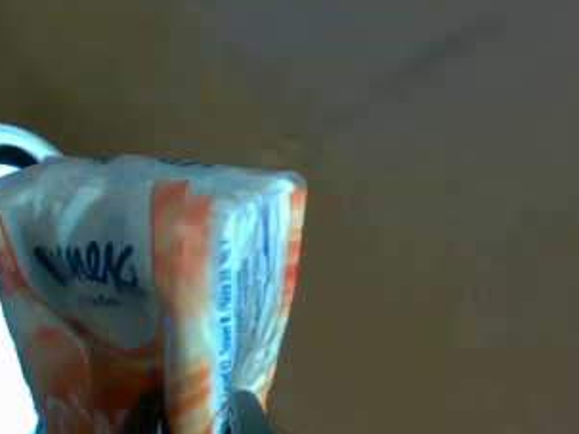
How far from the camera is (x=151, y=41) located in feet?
0.77

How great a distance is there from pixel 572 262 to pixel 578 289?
15 mm

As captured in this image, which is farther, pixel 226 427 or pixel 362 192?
pixel 362 192

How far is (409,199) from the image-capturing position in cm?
26.2

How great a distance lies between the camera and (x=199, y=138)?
10.23 inches

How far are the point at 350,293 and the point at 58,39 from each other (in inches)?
6.85

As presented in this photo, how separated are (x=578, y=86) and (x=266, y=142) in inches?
4.38

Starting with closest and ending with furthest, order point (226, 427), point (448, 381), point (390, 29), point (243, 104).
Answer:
point (226, 427)
point (390, 29)
point (243, 104)
point (448, 381)

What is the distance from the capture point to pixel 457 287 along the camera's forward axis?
28.8 cm

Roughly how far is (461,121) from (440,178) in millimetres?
27

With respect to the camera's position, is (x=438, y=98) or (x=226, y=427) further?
(x=438, y=98)

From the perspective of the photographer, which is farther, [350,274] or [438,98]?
[350,274]

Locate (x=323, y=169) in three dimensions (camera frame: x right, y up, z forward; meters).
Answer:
(0.013, 0.020, 0.260)

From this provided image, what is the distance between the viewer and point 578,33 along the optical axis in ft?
0.69

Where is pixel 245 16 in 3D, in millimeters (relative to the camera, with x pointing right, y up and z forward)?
(-16, 73, 223)

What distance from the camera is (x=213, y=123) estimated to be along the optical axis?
0.25 metres

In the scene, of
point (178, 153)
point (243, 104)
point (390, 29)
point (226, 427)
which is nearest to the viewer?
point (226, 427)

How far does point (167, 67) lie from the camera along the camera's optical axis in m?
0.24

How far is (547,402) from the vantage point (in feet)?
1.06

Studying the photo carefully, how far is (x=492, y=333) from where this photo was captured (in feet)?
0.99

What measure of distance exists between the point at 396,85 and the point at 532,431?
8.20 inches

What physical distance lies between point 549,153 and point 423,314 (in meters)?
0.10

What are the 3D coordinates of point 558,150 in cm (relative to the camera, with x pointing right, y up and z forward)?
(9.4, 2.4, 23.7)
